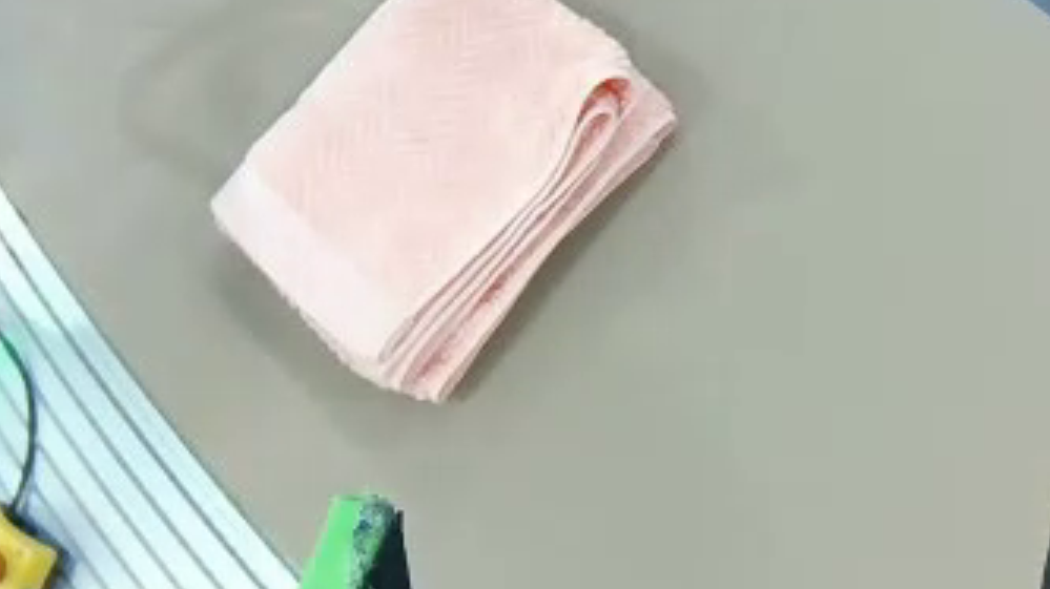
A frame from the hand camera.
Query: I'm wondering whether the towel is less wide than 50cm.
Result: yes
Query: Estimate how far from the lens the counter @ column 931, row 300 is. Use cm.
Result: 68.7cm
